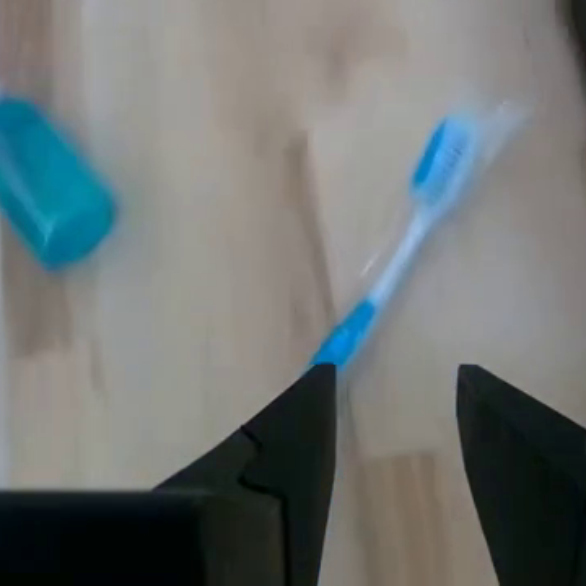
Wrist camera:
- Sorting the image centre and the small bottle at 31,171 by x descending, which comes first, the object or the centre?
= the centre
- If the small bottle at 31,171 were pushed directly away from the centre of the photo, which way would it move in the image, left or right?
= left
